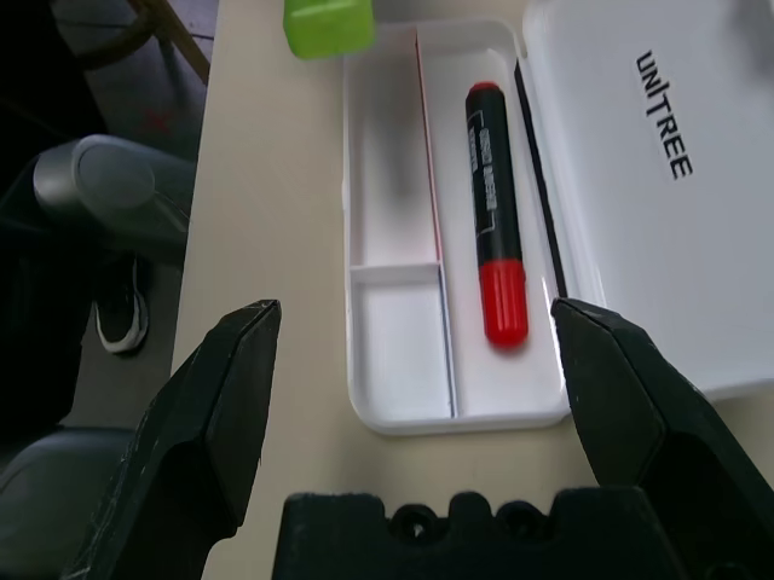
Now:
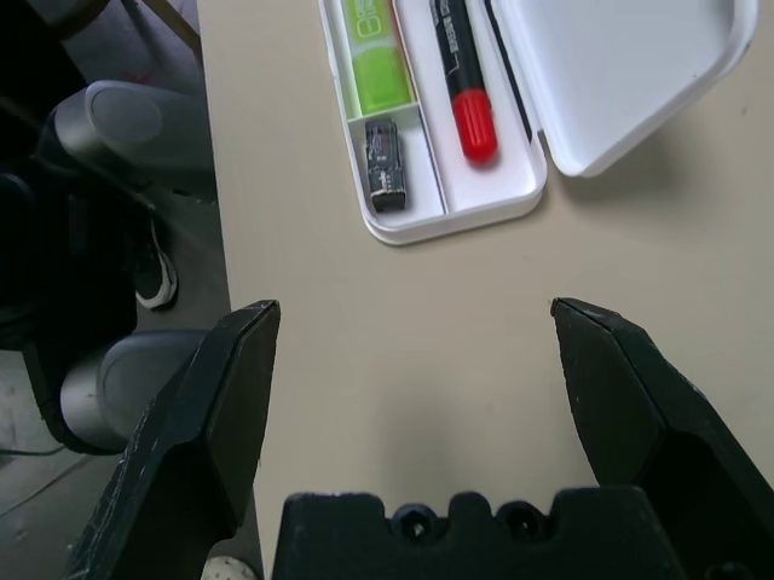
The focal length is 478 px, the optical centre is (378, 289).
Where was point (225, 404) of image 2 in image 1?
on the gripper
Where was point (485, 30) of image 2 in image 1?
[529, 188]
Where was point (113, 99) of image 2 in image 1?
[103, 158]
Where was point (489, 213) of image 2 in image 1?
[507, 419]
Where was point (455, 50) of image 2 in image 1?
[492, 207]
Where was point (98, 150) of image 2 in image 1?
[74, 209]
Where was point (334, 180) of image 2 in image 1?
[322, 334]
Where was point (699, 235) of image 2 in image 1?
hidden
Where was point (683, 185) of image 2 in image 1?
[749, 423]
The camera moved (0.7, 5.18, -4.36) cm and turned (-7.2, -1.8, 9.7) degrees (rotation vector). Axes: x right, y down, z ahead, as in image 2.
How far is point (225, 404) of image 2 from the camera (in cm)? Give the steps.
Match in image 1: it moves with the camera, so can't triangulate
Depth ≈ 8.3 cm
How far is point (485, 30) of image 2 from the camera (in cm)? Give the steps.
Match in image 1: (529, 188)
Lens distortion: small
With the camera's turn undone = (529, 188) rotated by (7.2, 1.8, -9.7) degrees = (526, 95)
Disparity in y = 95 − 30 = 65 px
Pixels from centre = 95 − 289 = -194 px
Depth = (focal length × move down − pixels from centre × move ahead) / disparity = (478 × 5.18 − (-194) × (-4.36)) / 65 = (2476.04 − 845.84) / 65 = 1630.2 / 65 = 25.1 cm
